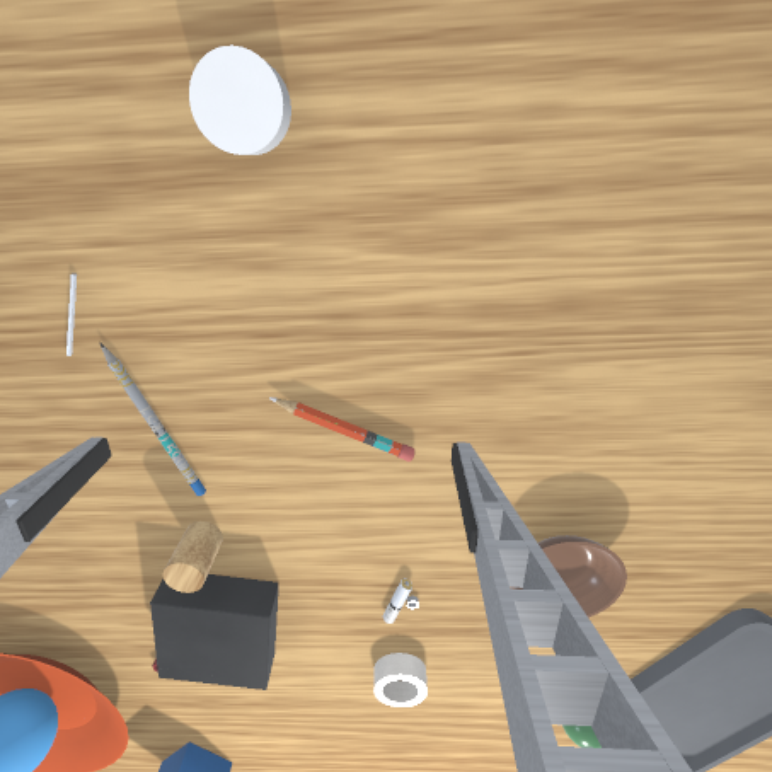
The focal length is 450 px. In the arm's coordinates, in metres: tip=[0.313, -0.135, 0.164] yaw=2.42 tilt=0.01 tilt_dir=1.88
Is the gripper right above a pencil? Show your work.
Pencil: pixel (346, 428)
Spot straight below the gripper: (332, 304)
Gap right in the picture ≈ 0.007 m
Gap up in the picture ≈ -0.085 m
Picture right, in the arm's axes = (cos(yaw), sin(yaw)) = (cos(2.42), sin(2.42)) = (-0.751, 0.661)
Picture up, in the arm's axes = (-sin(yaw), cos(yaw)) = (-0.661, -0.751)
Move = gap right · picture right + gap up · picture up = 0.007 · (-0.751, 0.661) + (-0.085) · (-0.661, -0.751) = (0.051, 0.068) m
Goal = tip + move = (0.313, -0.135) + (0.051, 0.068) = (0.364, -0.067) m
Length of the move = √(0.051² + 0.068²) = 0.085 m
Lined up (within 0.02 m)? 0.085 ≥ 0.02, so no
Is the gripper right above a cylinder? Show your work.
Cylinder: pixel (239, 101)
Spot straight below the gripper: (332, 304)
Gap right in the picture ≈ -0.038 m
Gap up in the picture ≈ 0.107 m
Picture right, in the arm's axes = (cos(yaw), sin(yaw)) = (cos(2.42), sin(2.42)) = (-0.751, 0.661)
Picture up, in the arm's axes = (-sin(yaw), cos(yaw)) = (-0.661, -0.751)
Move = gap right · picture right + gap up · picture up = -0.038 · (-0.751, 0.661) + 0.107 · (-0.661, -0.751) = (-0.042, -0.105) m
Goal = tip + move = (0.313, -0.135) + (-0.042, -0.105) = (0.271, -0.240) m
Length of the move = √((-0.042)² + (-0.105)²) = 0.113 m
Lined up (within 0.02 m)? 0.113 ≥ 0.02, so no
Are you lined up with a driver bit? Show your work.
Driver bit: pixel (72, 314)
Spot straight below the gripper: (332, 304)
Gap right in the picture ≈ -0.165 m
Gap up in the picture ≈ -0.006 m
Picture right, in the arm's axes = (cos(yaw), sin(yaw)) = (cos(2.42), sin(2.42)) = (-0.751, 0.661)
Picture up, in the arm's axes = (-sin(yaw), cos(yaw)) = (-0.661, -0.751)
Move = gap right · picture right + gap up · picture up = -0.165 · (-0.751, 0.661) + (-0.006) · (-0.661, -0.751) = (0.128, -0.105) m
Goal = tip + move = (0.313, -0.135) + (0.128, -0.105) = (0.441, -0.240) m
Length of the move = √(0.128² + (-0.105)²) = 0.166 m
Lined up (within 0.02 m)? 0.166 ≥ 0.02, so no
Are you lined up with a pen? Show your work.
Pen: pixel (152, 421)
Spot straight below the gripper: (332, 304)
Gap right in the picture ≈ -0.128 m
Gap up in the picture ≈ -0.082 m
Picture right, in the arm's axes = (cos(yaw), sin(yaw)) = (cos(2.42), sin(2.42)) = (-0.751, 0.661)
Picture up, in the arm's axes = (-sin(yaw), cos(yaw)) = (-0.661, -0.751)
Move = gap right · picture right + gap up · picture up = -0.128 · (-0.751, 0.661) + (-0.082) · (-0.661, -0.751) = (0.150, -0.023) m
Goal = tip + move = (0.313, -0.135) + (0.150, -0.023) = (0.463, -0.158) m
Length of the move = √(0.150² + (-0.023)²) = 0.152 m
Lined up (within 0.02 m)? 0.152 ≥ 0.02, so no
